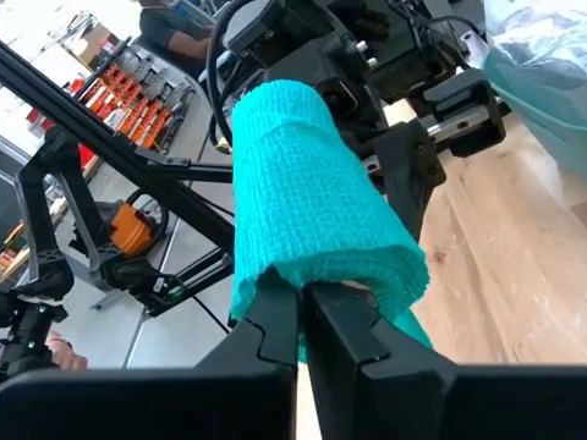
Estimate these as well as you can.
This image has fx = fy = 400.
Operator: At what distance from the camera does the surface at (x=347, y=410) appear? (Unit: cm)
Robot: Estimated at 6.5 centimeters.
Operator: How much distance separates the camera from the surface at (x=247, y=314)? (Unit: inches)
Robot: The depth is 2.9 inches.
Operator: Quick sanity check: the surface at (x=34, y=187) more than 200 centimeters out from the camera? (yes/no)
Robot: no
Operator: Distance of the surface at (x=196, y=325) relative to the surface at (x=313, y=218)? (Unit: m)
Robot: I get 2.174 meters.
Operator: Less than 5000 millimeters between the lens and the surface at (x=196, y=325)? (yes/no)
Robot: yes
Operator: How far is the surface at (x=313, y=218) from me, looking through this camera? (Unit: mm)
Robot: I'd estimate 104 millimeters.
